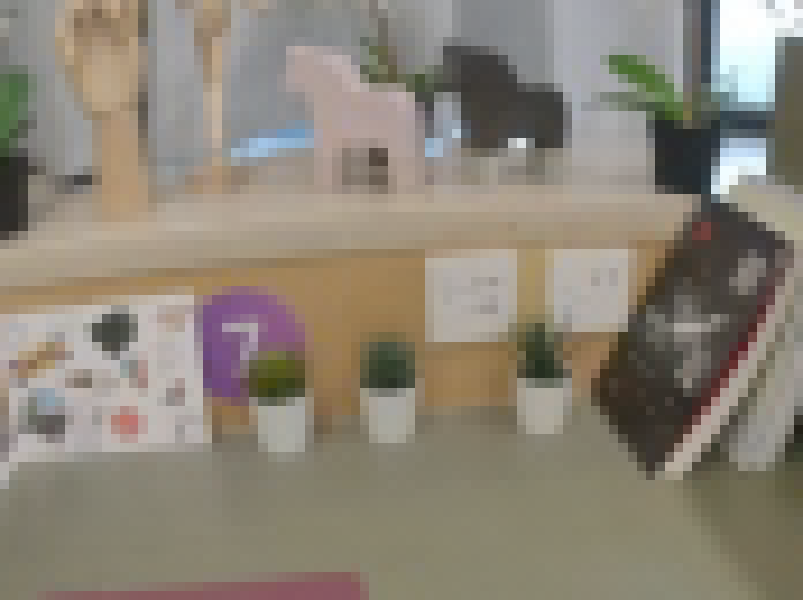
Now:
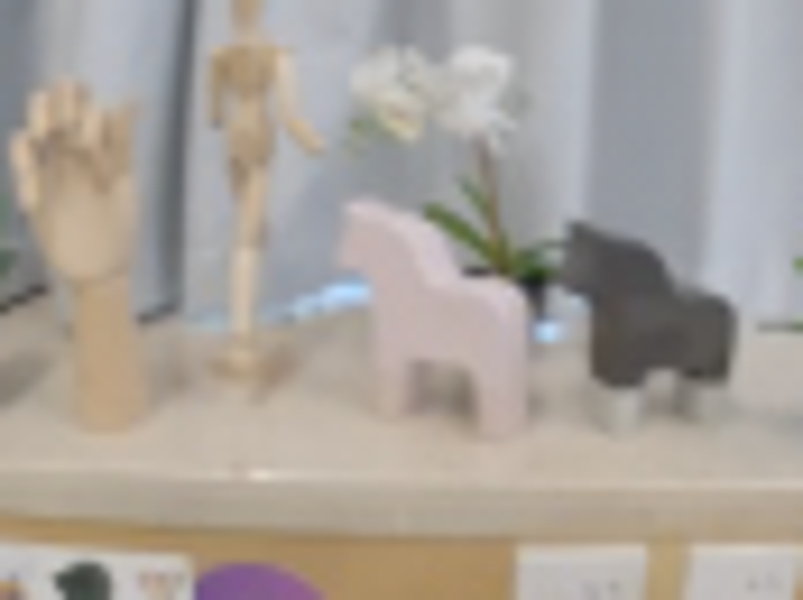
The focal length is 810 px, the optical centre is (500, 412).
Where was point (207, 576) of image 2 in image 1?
[208, 305]
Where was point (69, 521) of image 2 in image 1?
[102, 279]
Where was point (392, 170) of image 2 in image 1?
[305, 40]
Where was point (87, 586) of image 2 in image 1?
[116, 330]
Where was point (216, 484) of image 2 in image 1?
[214, 232]
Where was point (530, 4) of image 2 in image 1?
out of view
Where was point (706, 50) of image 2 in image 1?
out of view
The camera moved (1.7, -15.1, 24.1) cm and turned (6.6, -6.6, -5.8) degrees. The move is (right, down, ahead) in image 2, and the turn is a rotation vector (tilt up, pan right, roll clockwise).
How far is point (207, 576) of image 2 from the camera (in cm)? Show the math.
Match in image 1: (208, 305)
Lens distortion: too large to triangulate
Estimated depth ≈ 52.5 cm
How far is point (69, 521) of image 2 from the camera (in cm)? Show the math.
Match in image 1: (102, 279)
Lens distortion: too large to triangulate
Estimated depth ≈ 50.4 cm
